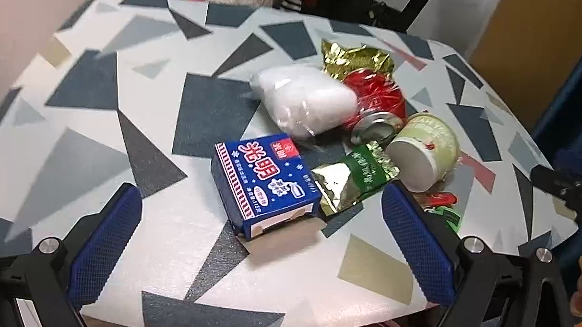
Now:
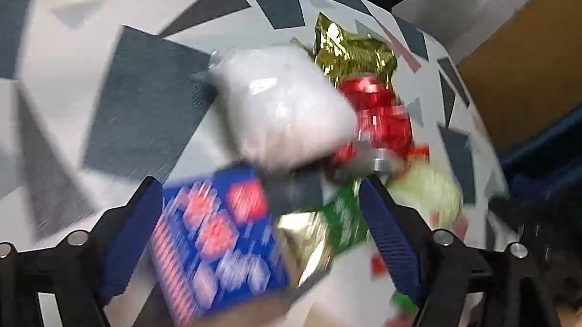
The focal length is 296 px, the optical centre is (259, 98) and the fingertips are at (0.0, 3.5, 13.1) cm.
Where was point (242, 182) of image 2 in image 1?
[279, 141]
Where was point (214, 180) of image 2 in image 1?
[260, 141]
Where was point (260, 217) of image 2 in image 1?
[293, 158]
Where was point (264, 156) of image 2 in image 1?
[293, 126]
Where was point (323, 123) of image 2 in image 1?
[330, 101]
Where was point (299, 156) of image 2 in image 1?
[318, 125]
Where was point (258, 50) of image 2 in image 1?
[277, 66]
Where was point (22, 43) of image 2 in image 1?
[116, 89]
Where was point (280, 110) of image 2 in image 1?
[295, 93]
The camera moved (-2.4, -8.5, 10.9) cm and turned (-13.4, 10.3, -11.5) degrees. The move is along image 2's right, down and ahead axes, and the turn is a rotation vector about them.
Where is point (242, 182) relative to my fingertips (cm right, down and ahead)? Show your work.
In image 1: (279, 141)
Lens distortion: small
Without the rotation = (279, 141) rotated by (13.4, -10.3, 11.5) degrees = (224, 69)
Shift in y = 69 - 182 = -113 px
Pixels from centre = 69 - 98 = -29 px
Depth = (focal length × move down - pixels from centre × move ahead) / shift = (296 × (-8.5) - (-29) × 10.9) / (-113) = (-2516 - (-316.1)) / (-113) = -2199.9 / (-113) = 19.5 cm
Right of the camera ≈ -1.1 cm
Down from the camera ≈ 5.7 cm
Offset = (right, down, depth) - fingertips = (-1.1, 5.7, 19.5) - (0.0, 3.5, 13.1) = (-1.1, 2.2, 6.4) cm
Would the fingertips close on that exact spot? no
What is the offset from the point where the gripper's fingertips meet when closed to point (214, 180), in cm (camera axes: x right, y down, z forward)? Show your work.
In image 1: (260, 141)
Lens distortion: small
Without the rotation = (260, 141) rotated by (13.4, -10.3, 11.5) degrees = (205, 66)
Shift in y = 66 - 180 = -114 px
Pixels from centre = 66 - 98 = -32 px
Depth = (focal length × move down - pixels from centre × move ahead) / shift = (296 × (-8.5) - (-32) × 10.9) / (-114) = (-2516 - (-348.8)) / (-114) = -2167.2 / (-114) = 19.0 cm
Right of the camera ≈ -3.0 cm
Down from the camera ≈ 5.4 cm
Offset = (right, down, depth) - fingertips = (-3.0, 5.4, 19.0) - (0.0, 3.5, 13.1) = (-3.0, 1.9, 5.9) cm
Would the fingertips close on that exact spot? no
